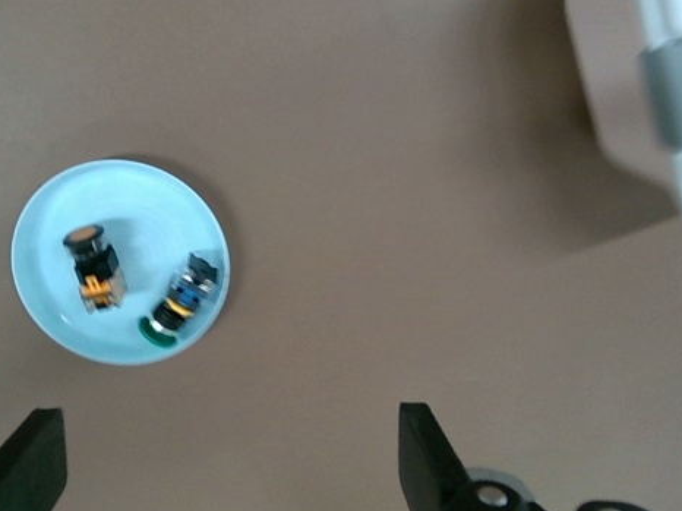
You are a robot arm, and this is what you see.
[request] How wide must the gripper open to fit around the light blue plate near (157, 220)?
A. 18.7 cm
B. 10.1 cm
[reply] A
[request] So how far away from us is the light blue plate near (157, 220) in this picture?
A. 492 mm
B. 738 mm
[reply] A
